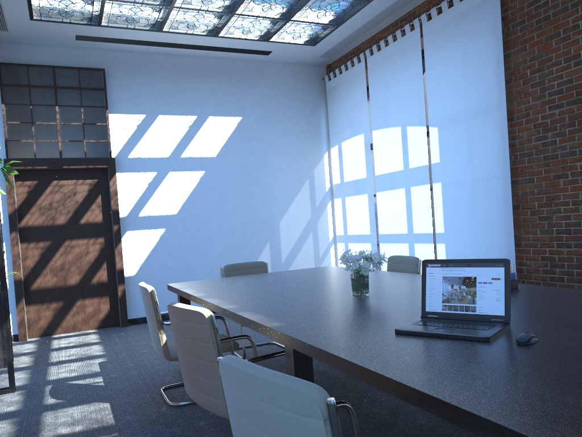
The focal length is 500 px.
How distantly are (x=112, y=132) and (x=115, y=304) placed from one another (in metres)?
2.50

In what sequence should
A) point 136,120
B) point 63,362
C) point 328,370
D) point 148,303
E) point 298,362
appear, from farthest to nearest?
point 136,120, point 63,362, point 328,370, point 148,303, point 298,362

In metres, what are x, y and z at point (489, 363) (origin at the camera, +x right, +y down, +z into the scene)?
(0.63, 0.40, 1.60)

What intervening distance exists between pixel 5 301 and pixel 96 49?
4.30 m

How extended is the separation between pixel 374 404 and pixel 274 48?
5.89m

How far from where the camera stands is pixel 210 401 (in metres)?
2.55

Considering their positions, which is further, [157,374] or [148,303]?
[157,374]

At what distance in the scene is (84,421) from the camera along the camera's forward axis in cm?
359

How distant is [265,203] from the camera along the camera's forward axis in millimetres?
8251

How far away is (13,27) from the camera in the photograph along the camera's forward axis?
6283mm

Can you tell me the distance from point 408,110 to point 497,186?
182 centimetres

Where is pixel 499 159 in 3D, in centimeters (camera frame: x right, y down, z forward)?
(221, -85, 535)

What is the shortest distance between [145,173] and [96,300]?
6.47 feet

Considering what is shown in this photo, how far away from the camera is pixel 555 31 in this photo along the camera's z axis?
187 inches

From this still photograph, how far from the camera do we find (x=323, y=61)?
8459 millimetres

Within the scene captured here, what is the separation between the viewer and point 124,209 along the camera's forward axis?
7346mm

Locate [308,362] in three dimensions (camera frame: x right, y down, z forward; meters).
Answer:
(0.08, 0.60, 2.43)

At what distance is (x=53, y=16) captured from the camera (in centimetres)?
611

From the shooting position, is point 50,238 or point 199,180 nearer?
point 50,238

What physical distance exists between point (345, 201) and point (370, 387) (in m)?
4.79

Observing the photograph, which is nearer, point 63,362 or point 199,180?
point 63,362

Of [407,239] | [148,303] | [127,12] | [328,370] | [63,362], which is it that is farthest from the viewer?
[407,239]

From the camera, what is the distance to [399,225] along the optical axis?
703 cm
